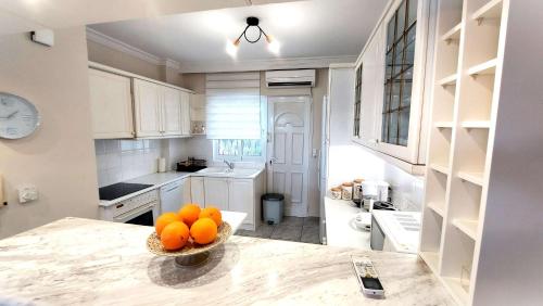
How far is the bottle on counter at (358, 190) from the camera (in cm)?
215.4
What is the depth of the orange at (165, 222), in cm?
71.9
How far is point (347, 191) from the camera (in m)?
2.264
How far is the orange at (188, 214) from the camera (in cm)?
75.2
